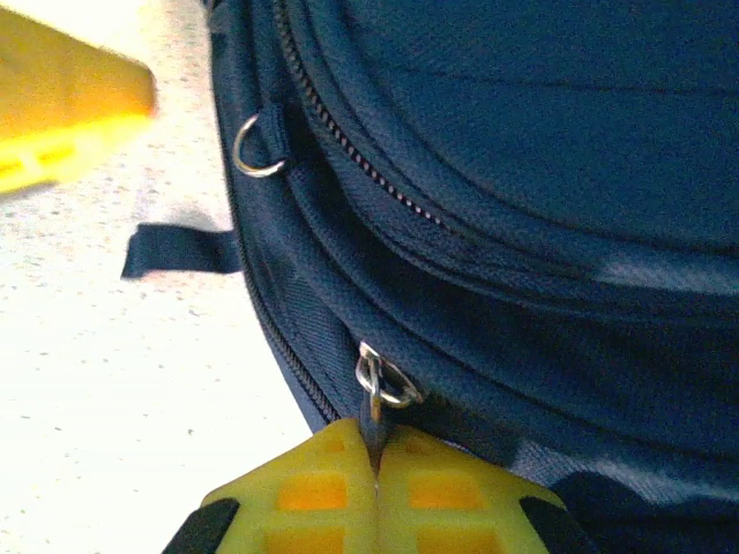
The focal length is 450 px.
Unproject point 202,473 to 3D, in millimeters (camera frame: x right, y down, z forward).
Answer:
(-82, 93, 218)

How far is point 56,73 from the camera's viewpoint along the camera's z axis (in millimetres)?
113

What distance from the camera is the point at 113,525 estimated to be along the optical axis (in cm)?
22.1

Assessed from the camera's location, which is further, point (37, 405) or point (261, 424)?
point (37, 405)

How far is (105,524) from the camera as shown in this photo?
0.223m

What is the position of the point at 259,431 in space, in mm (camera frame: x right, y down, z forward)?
(-54, 72, 216)

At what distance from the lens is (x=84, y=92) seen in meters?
0.115

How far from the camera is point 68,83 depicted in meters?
0.114

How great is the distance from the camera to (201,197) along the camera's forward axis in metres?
0.255

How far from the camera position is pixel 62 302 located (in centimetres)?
26.1

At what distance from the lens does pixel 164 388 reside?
0.233 metres

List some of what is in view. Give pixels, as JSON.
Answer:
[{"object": "metal ring", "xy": [387, 387]}]

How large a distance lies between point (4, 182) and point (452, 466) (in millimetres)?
128

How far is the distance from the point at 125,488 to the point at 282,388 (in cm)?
9.6

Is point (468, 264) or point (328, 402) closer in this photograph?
point (468, 264)

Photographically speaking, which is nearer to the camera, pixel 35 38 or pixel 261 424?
pixel 35 38

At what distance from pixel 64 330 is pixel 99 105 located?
0.190 metres

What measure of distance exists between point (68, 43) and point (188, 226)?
142 millimetres
